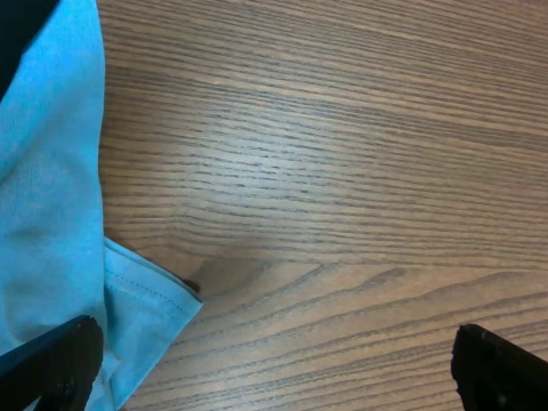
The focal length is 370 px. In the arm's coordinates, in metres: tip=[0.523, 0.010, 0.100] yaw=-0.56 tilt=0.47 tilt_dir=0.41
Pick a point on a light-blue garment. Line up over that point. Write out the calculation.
Light-blue garment: at (39, 272)
Spot straight below the gripper: (224, 255)
Offset right in the image ≈ -0.083 m
Offset up in the image ≈ -0.001 m
Image right, in the arm's axes = (cos(yaw), sin(yaw)) = (cos(-0.56), sin(-0.56)) = (0.847, -0.531)
Image up, in the arm's axes = (-sin(yaw), cos(yaw)) = (0.531, 0.847)
Move = offset right · image right + offset up · image up = -0.083 · (0.847, -0.531) + (-0.001) · (0.531, 0.847) = (-0.071, 0.043) m
Goal = tip + move = (0.523, 0.010) + (-0.071, 0.043) = (0.452, 0.053) m
Length of the move = √((-0.071)² + 0.043²) = 0.083 m
Already lined up (within 0.02 m)? 0.083 ≥ 0.02, so no
